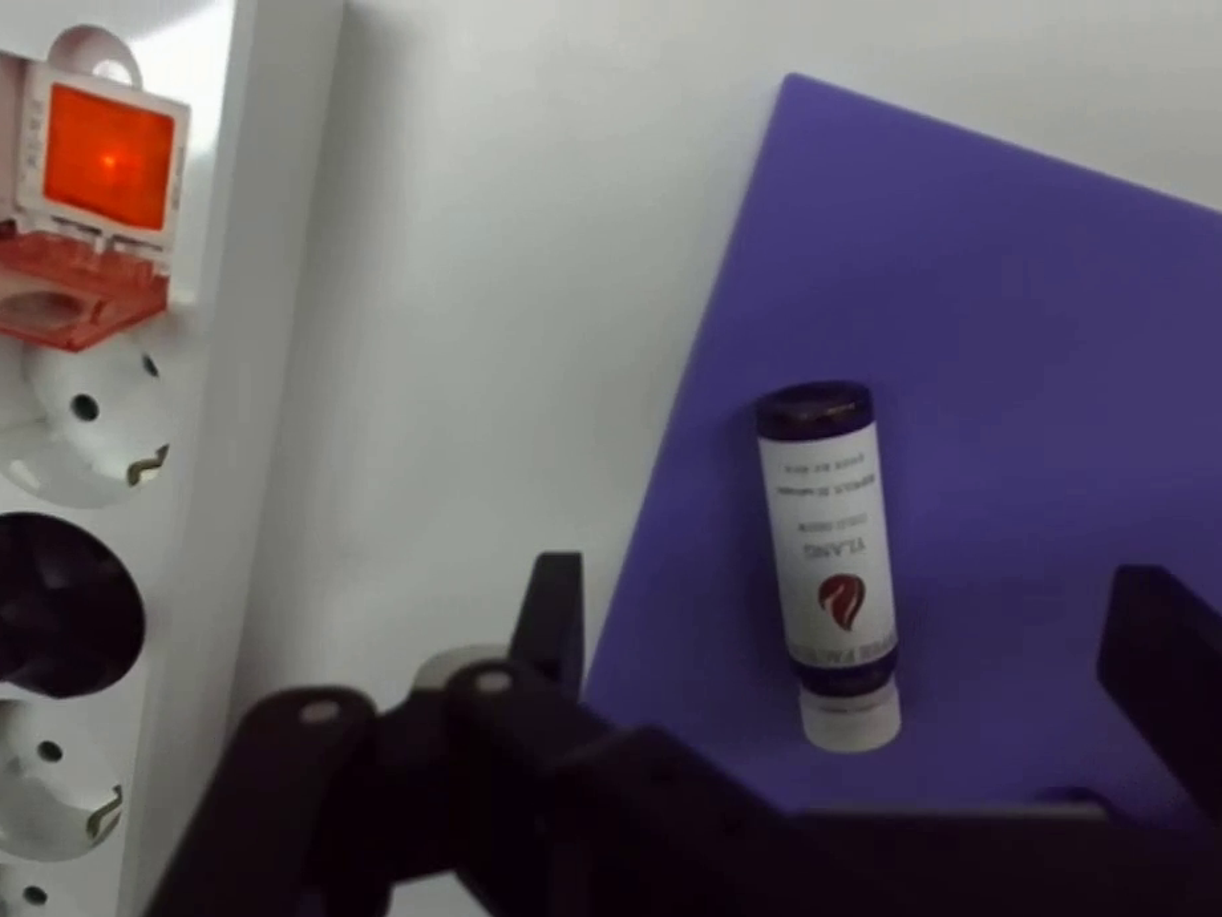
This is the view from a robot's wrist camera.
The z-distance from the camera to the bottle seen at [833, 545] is 19.6 centimeters.
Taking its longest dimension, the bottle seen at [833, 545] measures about 8.1 centimeters.
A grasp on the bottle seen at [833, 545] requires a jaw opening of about 2.4 centimeters.
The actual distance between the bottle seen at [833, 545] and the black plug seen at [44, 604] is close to 15.1 centimeters.
